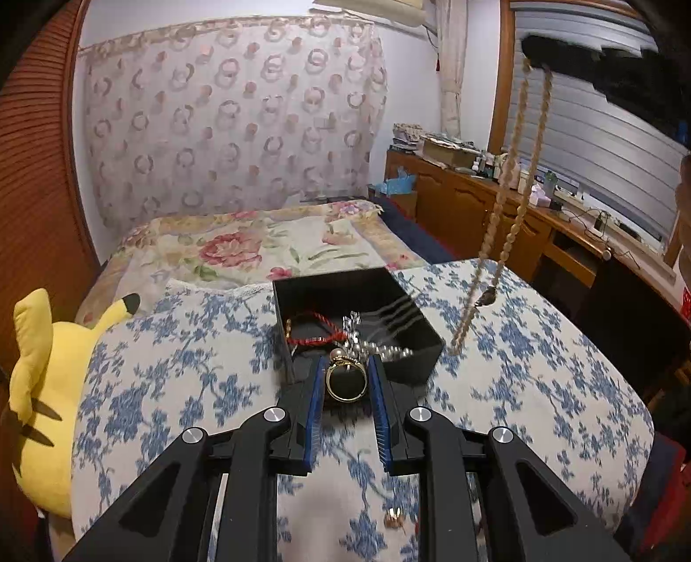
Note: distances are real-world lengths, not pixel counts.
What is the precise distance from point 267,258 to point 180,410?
0.802m

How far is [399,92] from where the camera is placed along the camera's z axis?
72.76 inches

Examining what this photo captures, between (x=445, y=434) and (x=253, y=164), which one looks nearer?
(x=445, y=434)

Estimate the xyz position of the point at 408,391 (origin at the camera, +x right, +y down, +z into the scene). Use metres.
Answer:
(0.023, 0.040, 0.090)

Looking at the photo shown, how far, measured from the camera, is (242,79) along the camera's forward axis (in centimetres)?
137.9

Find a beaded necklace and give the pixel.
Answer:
(507,203)

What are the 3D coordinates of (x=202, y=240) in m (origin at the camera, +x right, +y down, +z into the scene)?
(-0.620, -0.183, 1.056)

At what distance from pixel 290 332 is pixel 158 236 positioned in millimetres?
1071

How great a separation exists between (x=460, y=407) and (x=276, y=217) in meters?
1.208

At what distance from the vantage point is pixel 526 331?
0.316 meters

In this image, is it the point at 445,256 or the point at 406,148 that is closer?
the point at 445,256

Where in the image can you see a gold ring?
[346, 381]

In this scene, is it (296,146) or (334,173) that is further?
(334,173)

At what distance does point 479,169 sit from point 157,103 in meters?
2.260

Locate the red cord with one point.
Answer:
(319, 333)

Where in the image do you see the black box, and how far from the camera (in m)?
(414, 364), 0.213 m

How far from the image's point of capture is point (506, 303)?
14.46 inches

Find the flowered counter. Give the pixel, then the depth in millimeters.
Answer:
[172,384], 214 millimeters

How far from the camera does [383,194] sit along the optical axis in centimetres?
184.8

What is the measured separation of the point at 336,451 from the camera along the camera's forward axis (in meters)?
0.184

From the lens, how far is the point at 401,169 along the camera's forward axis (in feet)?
6.581

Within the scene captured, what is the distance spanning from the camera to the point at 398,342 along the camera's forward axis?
26.4 centimetres
